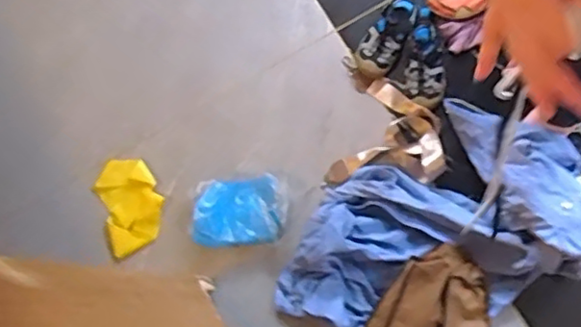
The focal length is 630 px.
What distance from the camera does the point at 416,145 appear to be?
1.187m

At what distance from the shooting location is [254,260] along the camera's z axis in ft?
4.040

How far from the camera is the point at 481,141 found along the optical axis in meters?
1.106

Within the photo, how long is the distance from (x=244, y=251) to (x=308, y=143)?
0.760ft

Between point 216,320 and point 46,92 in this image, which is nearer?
point 216,320

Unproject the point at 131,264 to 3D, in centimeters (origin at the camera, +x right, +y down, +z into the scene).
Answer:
(-27.9, 18.0, 124.5)

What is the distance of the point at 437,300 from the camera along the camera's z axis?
1.056 metres

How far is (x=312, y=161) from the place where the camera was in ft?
4.024

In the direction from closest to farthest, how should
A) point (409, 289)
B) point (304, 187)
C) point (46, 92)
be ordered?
point (409, 289) → point (304, 187) → point (46, 92)

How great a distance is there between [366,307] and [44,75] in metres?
0.799

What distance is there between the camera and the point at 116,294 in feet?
2.616

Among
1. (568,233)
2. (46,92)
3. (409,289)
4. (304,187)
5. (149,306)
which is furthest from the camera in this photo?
(46,92)

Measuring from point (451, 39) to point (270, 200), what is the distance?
1.540 ft

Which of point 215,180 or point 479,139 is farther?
point 215,180

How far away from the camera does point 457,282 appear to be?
108.3 cm

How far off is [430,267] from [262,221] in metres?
0.317

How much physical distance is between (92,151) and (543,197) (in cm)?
84.6

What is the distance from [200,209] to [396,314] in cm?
39.9

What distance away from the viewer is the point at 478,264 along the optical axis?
1099mm

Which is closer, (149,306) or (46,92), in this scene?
(149,306)

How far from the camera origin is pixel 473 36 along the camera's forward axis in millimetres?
1207

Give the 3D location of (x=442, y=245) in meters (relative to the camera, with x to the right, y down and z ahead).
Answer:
(0.260, 0.142, 1.070)

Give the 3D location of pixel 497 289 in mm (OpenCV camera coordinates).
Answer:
(362, 222, 1082)
